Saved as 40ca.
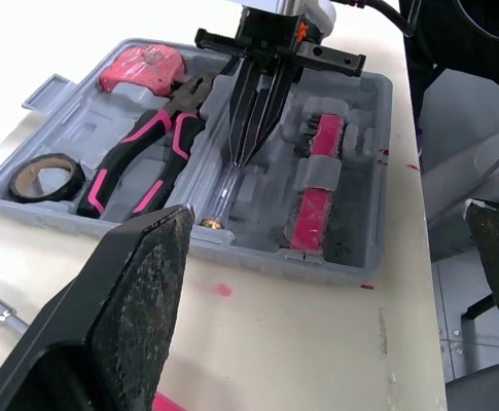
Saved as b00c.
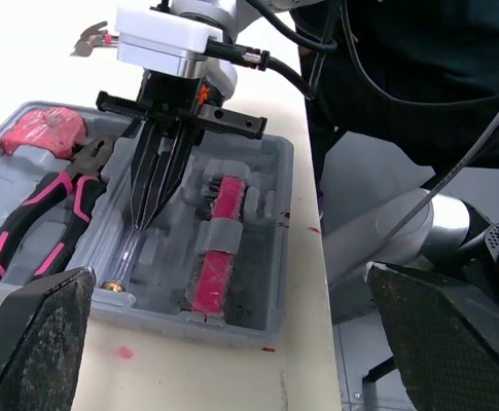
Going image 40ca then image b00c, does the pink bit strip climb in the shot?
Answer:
no
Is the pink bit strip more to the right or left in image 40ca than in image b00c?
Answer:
right
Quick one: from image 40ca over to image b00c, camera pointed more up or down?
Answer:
up
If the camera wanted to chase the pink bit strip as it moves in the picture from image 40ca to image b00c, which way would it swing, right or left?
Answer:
left
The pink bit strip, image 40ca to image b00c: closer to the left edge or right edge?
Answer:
left edge
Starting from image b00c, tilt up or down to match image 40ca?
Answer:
down
